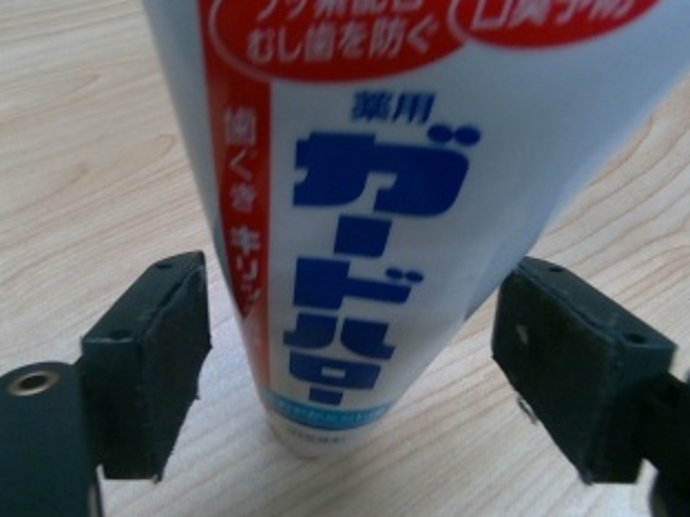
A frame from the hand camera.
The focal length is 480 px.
Estimate, in the real 3D scene, the distance from the point at (220, 372) to the point at (29, 65).
Around 206 millimetres.
Estimate the distance between the camera and the point at (295, 281).
Estimated at 61 millimetres.
Give me the range from the camera to the point at (604, 365).
72 millimetres, roughly.
What's the distance from my viewpoint to the point at (220, 372)?
Looks like 166 millimetres.
what's the real distance the point at (604, 365) to the point at (675, 476)
roughly 16 millimetres
Is the separation between the point at (675, 476) and the camera under 36 millimetres? (Y/N)
N
Estimate how far the point at (160, 383) lies from the point at (281, 275) in the physical scene.
I get 30 millimetres.
